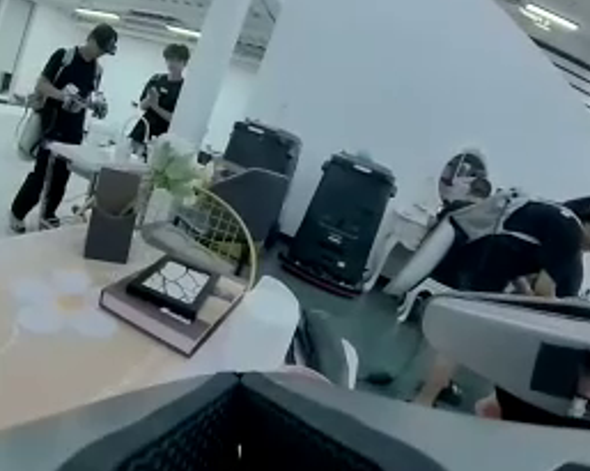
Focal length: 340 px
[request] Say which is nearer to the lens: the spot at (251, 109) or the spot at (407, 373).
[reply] The spot at (407, 373).
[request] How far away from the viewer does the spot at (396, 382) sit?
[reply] 1.84 metres.
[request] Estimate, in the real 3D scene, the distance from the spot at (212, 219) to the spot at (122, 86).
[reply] 4.46 metres.
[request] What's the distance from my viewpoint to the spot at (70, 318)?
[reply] 0.39 metres.
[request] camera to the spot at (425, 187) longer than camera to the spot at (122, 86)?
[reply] No.
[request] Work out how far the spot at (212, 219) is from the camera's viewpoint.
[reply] 1.65 metres.
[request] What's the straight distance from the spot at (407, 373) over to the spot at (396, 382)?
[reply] 0.15 metres.
